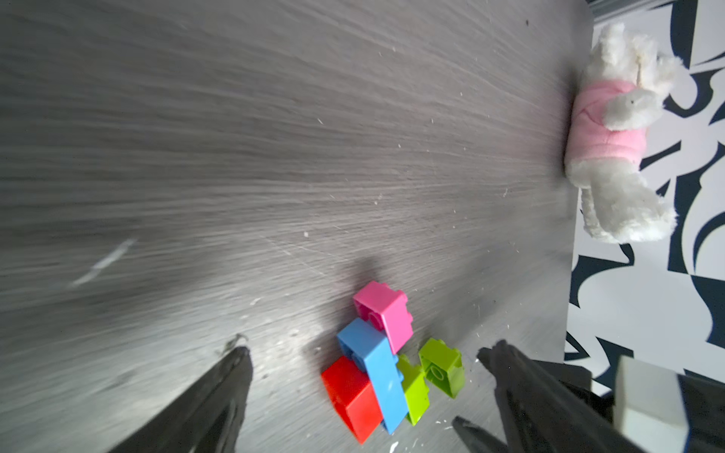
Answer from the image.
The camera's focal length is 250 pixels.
(1) Check whether the end effector's approach axis comes within 2 cm of the blue brick at (363,343).
Solution: no
